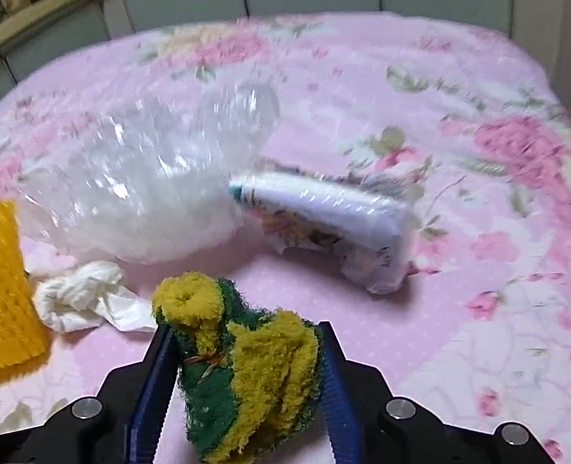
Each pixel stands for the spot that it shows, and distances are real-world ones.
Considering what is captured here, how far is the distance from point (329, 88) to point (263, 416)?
249 millimetres

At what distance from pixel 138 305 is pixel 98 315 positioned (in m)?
0.02

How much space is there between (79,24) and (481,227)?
1132mm

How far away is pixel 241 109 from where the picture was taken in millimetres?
148

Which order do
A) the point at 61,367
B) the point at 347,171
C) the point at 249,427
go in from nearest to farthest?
1. the point at 249,427
2. the point at 61,367
3. the point at 347,171

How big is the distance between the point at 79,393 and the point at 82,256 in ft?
0.21

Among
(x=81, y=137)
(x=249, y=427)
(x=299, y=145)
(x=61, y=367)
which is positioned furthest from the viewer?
(x=81, y=137)

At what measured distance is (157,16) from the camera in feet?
3.24

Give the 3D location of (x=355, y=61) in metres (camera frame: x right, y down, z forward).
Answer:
(0.063, -0.146, 0.316)

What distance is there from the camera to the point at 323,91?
0.927 feet

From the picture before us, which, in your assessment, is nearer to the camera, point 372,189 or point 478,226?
point 372,189

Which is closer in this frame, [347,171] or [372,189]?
[372,189]

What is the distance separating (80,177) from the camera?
0.15m

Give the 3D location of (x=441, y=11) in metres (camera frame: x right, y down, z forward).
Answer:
(0.431, -0.585, 0.880)

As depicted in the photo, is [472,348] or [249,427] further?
[472,348]

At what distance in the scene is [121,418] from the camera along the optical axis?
0.231 ft

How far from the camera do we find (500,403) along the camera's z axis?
0.379 feet

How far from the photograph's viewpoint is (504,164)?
19.9 centimetres

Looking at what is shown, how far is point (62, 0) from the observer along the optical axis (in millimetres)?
784

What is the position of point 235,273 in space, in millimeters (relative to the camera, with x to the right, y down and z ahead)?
(-23, 19, 180)

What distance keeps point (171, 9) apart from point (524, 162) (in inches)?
42.36

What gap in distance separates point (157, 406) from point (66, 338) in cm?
10.9

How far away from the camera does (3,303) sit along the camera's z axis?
0.14 metres
